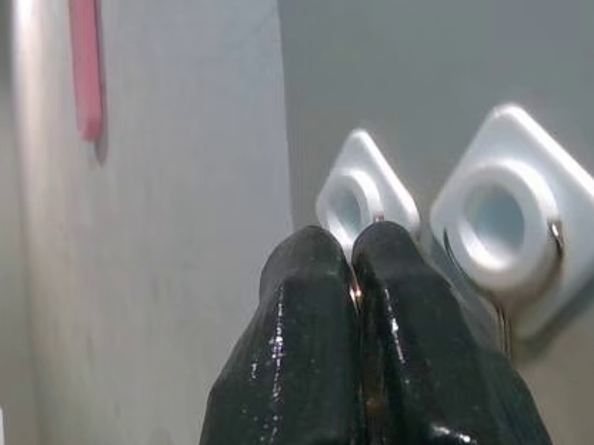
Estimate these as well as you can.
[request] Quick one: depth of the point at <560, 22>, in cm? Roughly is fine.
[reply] The z-distance from the camera to the point at <560, 22> is 12 cm.
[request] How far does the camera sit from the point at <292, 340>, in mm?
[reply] In this image, the depth of the point at <292, 340> is roughly 66 mm.
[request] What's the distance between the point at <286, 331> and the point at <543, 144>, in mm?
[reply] The distance of the point at <286, 331> from the point at <543, 144> is about 75 mm.
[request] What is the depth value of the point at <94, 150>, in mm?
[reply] Looking through the camera, the point at <94, 150> is about 600 mm away.
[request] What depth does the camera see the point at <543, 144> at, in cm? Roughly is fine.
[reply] In camera coordinates, the point at <543, 144> has a depth of 11 cm.
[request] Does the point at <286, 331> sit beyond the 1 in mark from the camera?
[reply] Yep.
